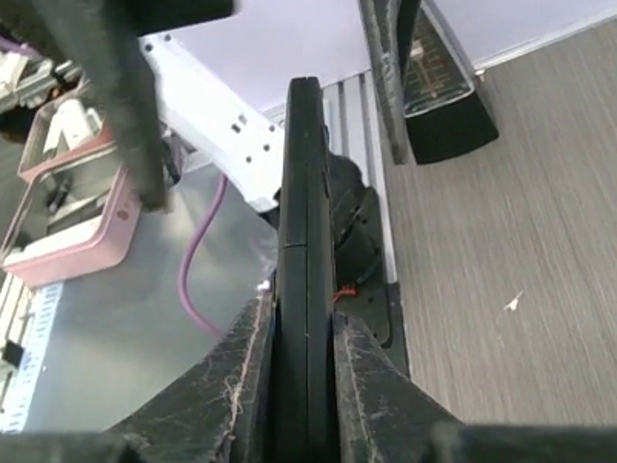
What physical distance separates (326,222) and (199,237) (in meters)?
0.663

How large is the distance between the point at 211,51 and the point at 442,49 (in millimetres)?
329

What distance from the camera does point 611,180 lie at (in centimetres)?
60.0

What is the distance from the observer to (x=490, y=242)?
0.623 metres

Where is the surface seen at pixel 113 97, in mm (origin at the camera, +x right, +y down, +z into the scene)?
(-58, -40, 198)

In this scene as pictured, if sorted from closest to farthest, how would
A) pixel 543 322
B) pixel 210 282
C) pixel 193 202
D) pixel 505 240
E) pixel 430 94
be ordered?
1. pixel 543 322
2. pixel 505 240
3. pixel 430 94
4. pixel 210 282
5. pixel 193 202

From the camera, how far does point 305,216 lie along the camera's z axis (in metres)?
0.156

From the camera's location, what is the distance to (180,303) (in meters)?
0.771

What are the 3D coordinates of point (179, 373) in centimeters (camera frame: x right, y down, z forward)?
(-13.7, 15.1, 70.8)

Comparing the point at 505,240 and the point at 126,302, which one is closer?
the point at 505,240

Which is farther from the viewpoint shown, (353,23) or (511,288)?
(353,23)

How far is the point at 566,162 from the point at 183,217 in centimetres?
47.5

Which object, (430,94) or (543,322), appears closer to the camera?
(543,322)

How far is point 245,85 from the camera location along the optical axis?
0.890 meters

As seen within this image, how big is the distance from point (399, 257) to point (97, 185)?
0.517 metres

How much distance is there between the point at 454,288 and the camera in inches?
24.07

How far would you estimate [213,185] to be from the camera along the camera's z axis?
878 mm

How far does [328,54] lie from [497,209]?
338 mm

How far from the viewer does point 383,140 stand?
0.779 meters

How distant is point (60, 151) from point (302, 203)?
978mm

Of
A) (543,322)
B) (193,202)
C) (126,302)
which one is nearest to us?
(543,322)

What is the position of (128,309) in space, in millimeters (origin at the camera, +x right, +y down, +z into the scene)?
(-218, 95, 807)

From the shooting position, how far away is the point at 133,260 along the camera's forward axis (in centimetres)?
86.2
